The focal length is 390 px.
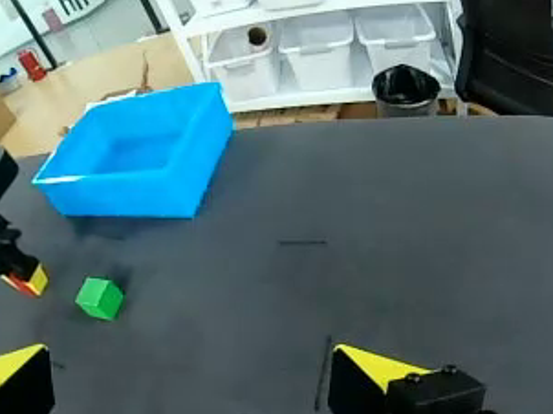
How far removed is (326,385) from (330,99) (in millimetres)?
1439

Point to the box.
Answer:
[138, 167]

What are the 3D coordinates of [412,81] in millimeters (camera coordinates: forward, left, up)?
(1348, -527, 466)

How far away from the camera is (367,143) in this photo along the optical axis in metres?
0.419

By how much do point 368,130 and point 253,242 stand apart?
19.0 centimetres

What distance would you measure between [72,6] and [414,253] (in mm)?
4055

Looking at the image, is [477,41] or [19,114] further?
[19,114]

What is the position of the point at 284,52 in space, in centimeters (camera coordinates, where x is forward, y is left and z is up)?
(144.5, -4.9, 60.7)

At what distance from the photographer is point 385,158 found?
0.396m

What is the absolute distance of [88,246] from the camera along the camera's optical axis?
1.378ft

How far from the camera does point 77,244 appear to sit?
0.428m

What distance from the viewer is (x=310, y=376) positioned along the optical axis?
0.860 ft

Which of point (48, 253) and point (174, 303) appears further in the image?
point (48, 253)

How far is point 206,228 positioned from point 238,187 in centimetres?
6.0

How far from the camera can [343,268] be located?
320 mm

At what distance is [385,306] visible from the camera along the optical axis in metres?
0.286

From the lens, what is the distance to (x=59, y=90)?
9.411 feet

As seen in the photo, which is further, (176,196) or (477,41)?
(477,41)
